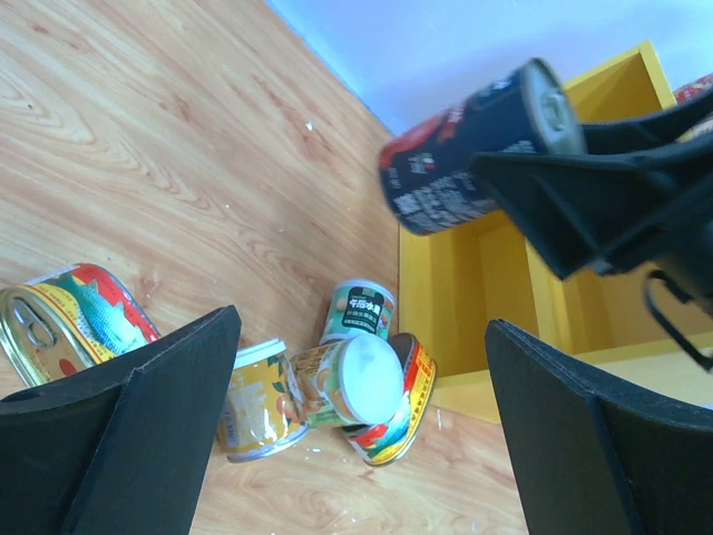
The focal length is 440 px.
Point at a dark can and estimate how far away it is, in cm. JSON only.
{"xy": [520, 114], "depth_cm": 21.9}
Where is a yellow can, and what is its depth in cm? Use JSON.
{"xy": [263, 420], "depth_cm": 30.3}
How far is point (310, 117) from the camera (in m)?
0.550
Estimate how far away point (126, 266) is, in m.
0.323
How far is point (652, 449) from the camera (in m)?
0.066
